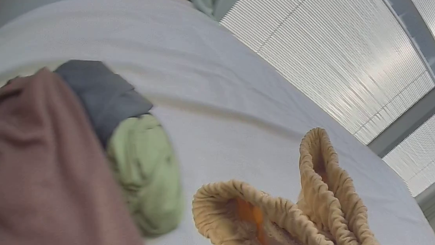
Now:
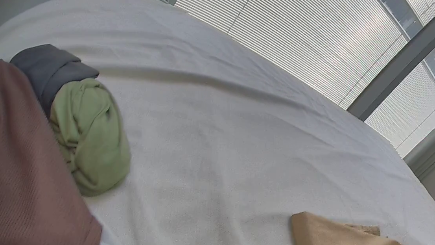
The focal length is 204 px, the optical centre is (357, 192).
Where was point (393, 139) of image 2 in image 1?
[406, 173]
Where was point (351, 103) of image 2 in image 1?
[372, 138]
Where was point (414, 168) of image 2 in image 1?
[424, 208]
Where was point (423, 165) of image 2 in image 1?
[433, 205]
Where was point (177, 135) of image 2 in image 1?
[226, 177]
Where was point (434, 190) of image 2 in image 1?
out of view
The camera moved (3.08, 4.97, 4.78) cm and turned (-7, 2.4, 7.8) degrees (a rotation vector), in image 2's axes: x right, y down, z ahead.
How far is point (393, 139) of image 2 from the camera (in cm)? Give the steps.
In image 1: (406, 173)
Lens distortion: small
Corrected for the turn = (406, 173) rotated by (7, -2.4, -7.8) degrees = (393, 142)
Disparity in y = 142 − 139 = 3 px, too small to triangulate
Depth ≈ 178.3 cm
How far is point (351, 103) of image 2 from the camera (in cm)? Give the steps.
In image 1: (372, 138)
Lens distortion: small
Corrected for the turn = (372, 138) rotated by (7, -2.4, -7.8) degrees = (354, 109)
Disparity in y = 109 − 103 = 6 px, too small to triangulate
Depth ≈ 143.7 cm
